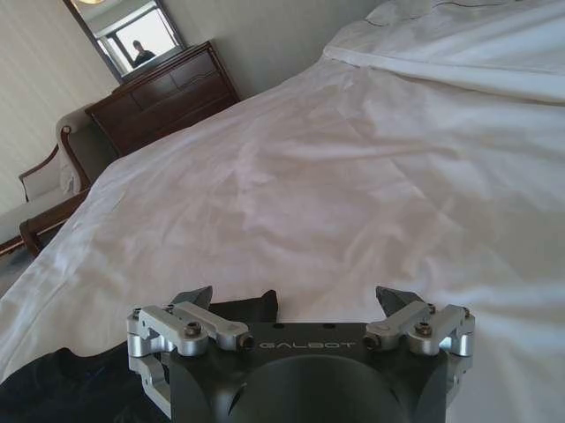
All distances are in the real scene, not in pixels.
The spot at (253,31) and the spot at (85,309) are 3107 millimeters apart.
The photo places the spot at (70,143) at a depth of 2683 millimeters.
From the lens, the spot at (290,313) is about 379 millimeters away.
